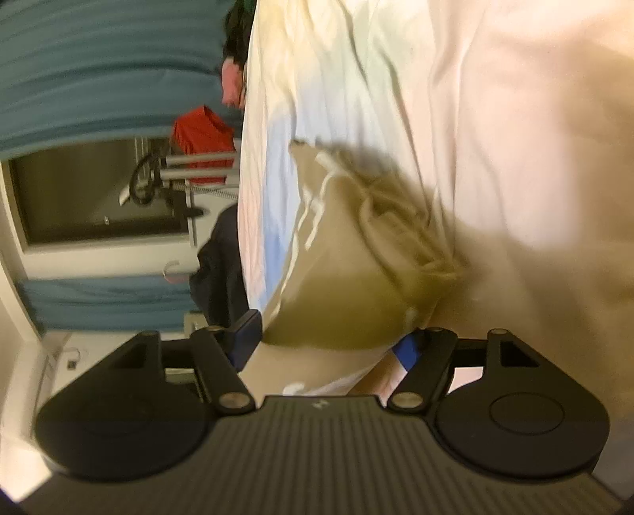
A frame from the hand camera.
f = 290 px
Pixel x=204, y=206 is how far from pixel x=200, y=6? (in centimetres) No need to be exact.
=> 122
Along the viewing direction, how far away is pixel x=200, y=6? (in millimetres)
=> 1026
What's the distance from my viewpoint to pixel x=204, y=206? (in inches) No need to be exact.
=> 69
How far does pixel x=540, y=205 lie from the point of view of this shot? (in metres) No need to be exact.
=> 0.08
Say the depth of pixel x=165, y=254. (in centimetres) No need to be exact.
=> 184
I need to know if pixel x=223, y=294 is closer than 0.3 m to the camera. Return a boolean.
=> False
